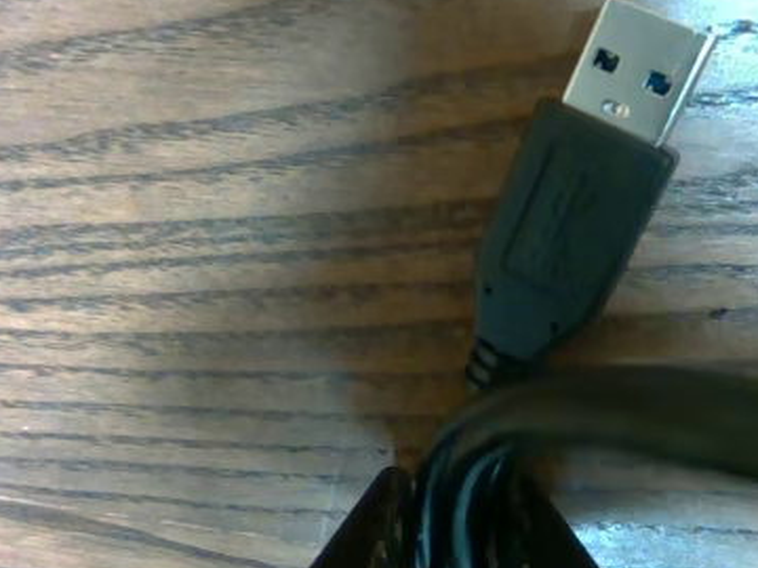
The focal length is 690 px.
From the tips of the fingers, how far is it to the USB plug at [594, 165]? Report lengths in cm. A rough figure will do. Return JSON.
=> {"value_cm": 5}
